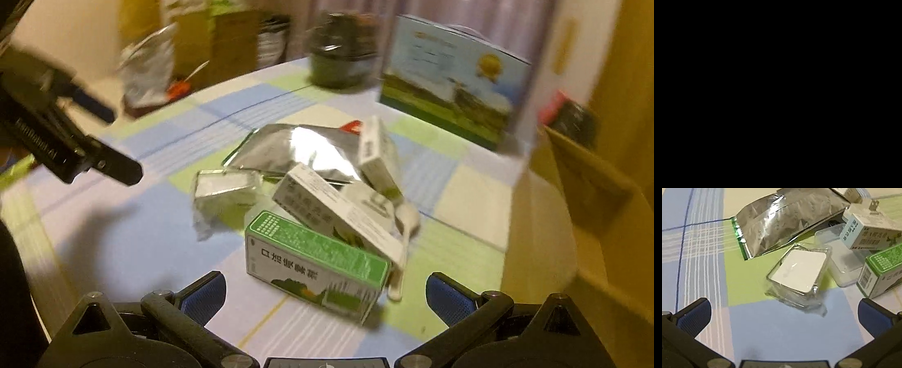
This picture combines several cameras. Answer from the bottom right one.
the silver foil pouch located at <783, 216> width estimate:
7.8 centimeters
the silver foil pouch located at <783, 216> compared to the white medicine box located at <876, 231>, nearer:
the white medicine box
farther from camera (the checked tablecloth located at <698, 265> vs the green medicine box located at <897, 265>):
the checked tablecloth
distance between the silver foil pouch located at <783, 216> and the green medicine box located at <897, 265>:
17.5 centimeters
